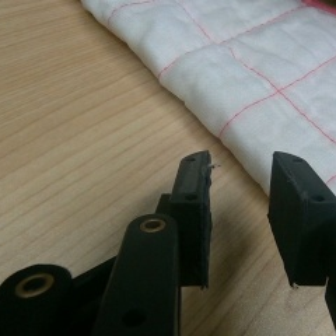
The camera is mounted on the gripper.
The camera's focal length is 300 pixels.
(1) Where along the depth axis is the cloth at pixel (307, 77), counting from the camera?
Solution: ~16.4 cm
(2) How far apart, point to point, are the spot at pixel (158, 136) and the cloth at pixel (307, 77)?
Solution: ~9.4 cm
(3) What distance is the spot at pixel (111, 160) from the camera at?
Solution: ~13.4 cm
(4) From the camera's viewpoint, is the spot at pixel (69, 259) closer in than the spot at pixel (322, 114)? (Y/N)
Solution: Y
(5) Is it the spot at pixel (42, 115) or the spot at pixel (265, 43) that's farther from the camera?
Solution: the spot at pixel (265, 43)
